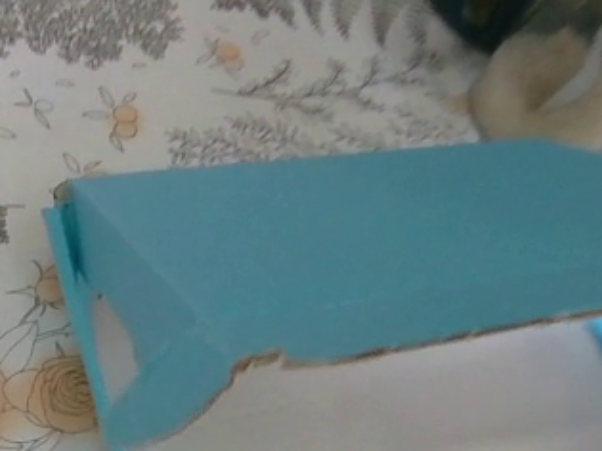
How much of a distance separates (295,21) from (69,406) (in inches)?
8.45

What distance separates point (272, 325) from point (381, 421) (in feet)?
0.476

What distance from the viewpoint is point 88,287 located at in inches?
8.93

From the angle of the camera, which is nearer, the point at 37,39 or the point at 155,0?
the point at 37,39

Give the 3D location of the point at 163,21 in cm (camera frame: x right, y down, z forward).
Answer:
(-6.1, -8.9, 33.4)

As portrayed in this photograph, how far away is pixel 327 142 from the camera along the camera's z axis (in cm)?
32.1

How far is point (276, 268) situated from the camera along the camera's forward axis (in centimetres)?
14.6

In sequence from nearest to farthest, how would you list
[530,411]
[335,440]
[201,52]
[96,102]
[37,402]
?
[37,402]
[335,440]
[530,411]
[96,102]
[201,52]

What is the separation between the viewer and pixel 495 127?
0.343 meters

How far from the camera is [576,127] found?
0.328 metres

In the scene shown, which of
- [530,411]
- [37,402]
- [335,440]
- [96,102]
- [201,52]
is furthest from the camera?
[201,52]

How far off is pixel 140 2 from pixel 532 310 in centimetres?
25.7

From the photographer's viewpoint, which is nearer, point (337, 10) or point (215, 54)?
point (215, 54)

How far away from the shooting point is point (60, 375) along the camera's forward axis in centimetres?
22.7

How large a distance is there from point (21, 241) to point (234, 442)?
10.0cm

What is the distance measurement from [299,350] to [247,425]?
0.129m

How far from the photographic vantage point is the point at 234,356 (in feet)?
0.366

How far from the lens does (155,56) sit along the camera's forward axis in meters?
0.320

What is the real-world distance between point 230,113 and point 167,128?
29mm

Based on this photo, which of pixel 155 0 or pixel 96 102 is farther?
pixel 155 0

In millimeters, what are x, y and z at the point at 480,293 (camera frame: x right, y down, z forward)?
(32, 12, 136)

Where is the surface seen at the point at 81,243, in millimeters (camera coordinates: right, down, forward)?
(-67, 5, 221)

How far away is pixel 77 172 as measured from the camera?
27.4cm
